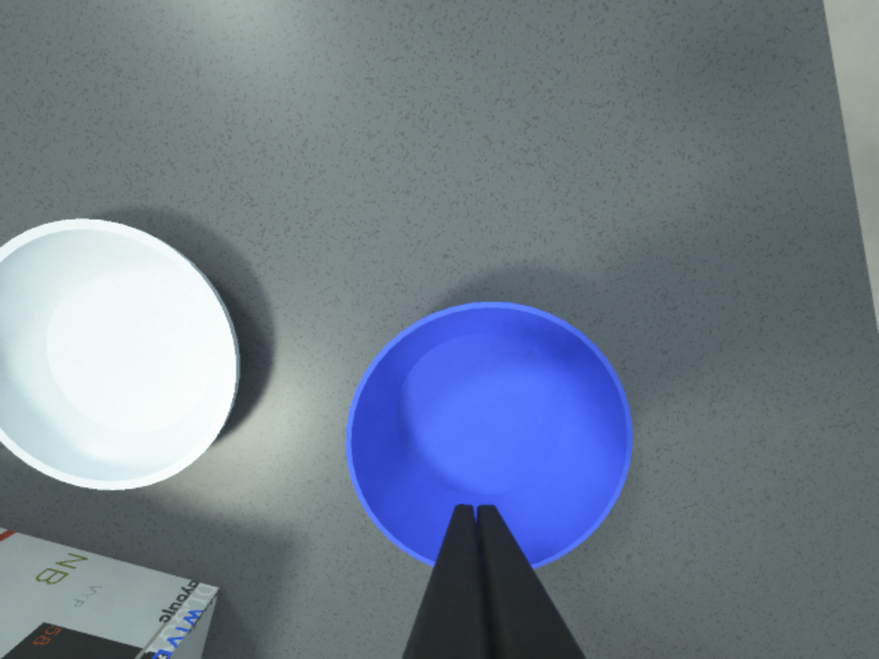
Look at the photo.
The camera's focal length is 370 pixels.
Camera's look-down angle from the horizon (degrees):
83
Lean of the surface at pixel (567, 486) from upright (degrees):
28
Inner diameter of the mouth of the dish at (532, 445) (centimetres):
11.7
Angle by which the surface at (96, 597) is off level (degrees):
90
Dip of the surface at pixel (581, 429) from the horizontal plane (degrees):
58
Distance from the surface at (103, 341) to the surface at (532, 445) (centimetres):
22.4
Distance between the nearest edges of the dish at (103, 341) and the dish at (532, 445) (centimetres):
5.9
